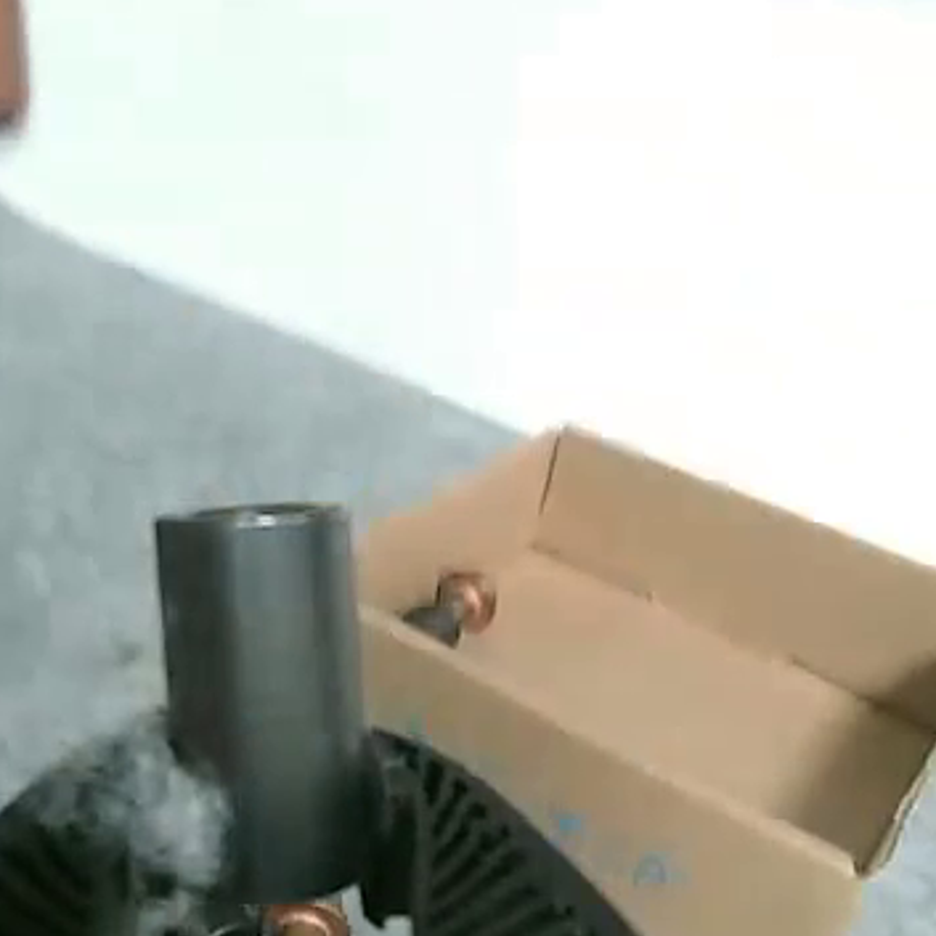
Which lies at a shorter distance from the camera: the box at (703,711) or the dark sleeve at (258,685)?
The dark sleeve
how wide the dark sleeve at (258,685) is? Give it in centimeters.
Around 1.9 centimeters
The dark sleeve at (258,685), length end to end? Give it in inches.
Around 1.5 inches
